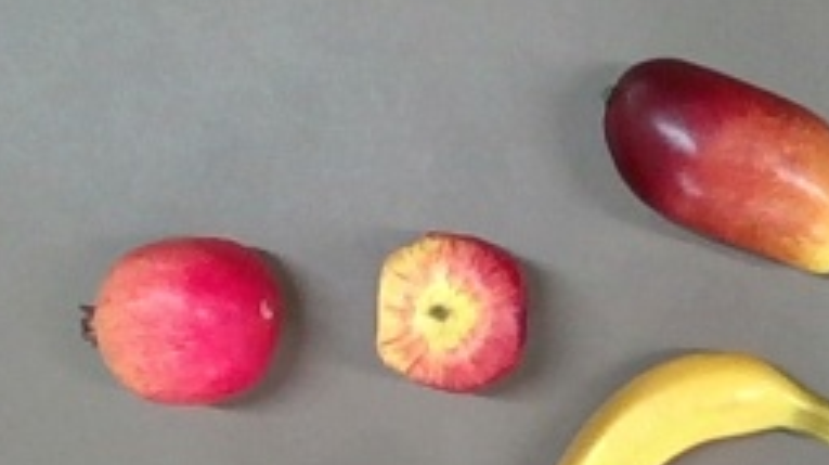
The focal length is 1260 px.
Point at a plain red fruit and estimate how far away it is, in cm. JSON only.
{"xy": [190, 313], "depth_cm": 52.7}
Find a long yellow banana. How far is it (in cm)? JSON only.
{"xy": [694, 401], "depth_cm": 54.4}
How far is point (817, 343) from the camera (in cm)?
57.2
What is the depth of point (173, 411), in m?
0.60
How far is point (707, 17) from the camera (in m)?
0.56
